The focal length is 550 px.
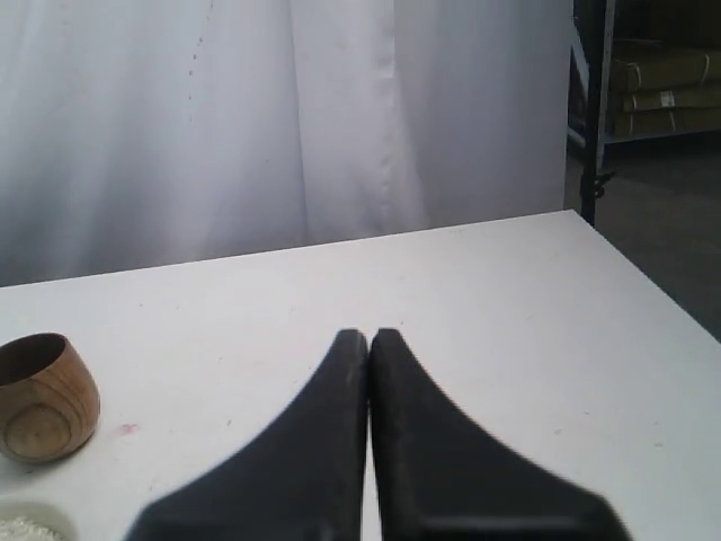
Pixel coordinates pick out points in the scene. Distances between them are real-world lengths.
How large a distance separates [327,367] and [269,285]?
1.718ft

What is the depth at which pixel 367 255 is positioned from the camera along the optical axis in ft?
2.180

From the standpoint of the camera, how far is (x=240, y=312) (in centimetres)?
57.2

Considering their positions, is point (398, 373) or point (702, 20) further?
point (702, 20)

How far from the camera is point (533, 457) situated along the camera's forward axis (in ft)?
1.213

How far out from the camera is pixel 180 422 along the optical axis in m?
0.433

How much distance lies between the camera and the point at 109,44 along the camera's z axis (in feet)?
2.589

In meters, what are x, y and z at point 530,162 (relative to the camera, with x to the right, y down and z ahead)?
(0.262, -0.130, 0.858)

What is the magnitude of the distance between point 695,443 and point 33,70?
890 millimetres

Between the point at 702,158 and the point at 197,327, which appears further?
the point at 702,158

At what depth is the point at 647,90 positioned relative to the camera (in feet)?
8.512

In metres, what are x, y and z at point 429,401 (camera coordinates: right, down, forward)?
(0.011, 0.024, 0.087)

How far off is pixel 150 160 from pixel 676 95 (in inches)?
101.84

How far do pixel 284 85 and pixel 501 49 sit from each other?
31.1 centimetres

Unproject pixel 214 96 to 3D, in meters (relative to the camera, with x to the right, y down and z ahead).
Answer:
(-0.213, -0.222, 0.820)

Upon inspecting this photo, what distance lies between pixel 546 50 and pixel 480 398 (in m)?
0.571

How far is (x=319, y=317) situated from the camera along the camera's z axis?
551 millimetres

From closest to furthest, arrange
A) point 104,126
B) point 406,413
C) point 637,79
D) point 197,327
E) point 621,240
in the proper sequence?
point 406,413 → point 197,327 → point 104,126 → point 621,240 → point 637,79

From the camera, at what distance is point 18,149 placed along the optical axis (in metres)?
0.831

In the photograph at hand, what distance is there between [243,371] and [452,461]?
1.438ft

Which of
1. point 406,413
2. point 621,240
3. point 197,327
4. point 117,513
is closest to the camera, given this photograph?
point 406,413

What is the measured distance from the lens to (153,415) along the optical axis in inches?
17.43

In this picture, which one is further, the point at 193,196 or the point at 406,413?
the point at 193,196
